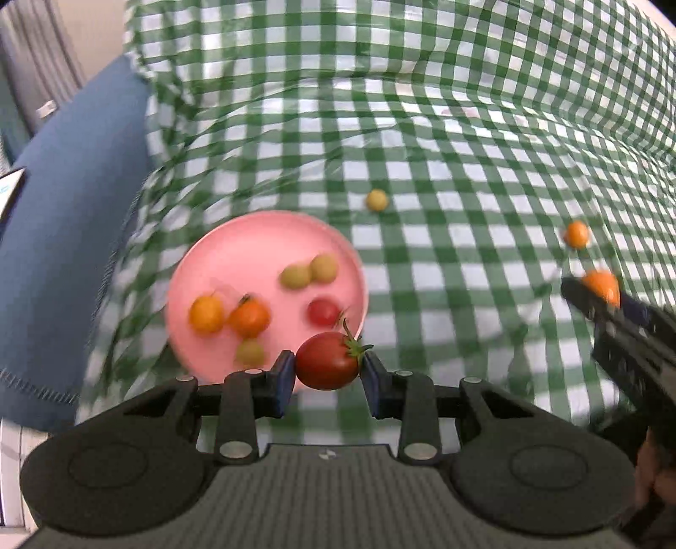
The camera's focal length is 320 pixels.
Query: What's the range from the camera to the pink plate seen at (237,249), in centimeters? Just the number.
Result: 34.2
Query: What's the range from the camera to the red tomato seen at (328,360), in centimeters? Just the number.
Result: 13.3
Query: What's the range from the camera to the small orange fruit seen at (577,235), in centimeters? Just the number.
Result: 34.7
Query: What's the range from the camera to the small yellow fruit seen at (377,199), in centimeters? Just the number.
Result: 38.2
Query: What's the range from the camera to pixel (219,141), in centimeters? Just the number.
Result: 44.2
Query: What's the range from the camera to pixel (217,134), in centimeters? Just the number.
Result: 45.0
